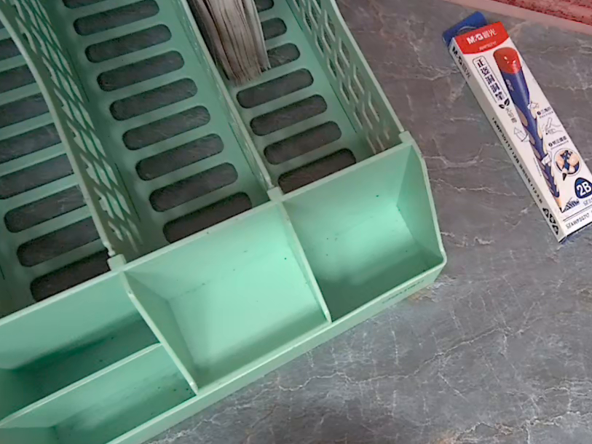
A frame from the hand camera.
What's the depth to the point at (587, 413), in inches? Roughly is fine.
Approximately 12 inches.
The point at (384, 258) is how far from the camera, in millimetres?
Approximately 351 millimetres.
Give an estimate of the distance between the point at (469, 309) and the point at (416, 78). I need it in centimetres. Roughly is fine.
Approximately 18 centimetres.
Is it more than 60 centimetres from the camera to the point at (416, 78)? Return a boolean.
False
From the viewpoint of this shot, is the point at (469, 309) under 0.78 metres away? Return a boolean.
True
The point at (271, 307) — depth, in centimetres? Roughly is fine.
Approximately 32 centimetres.
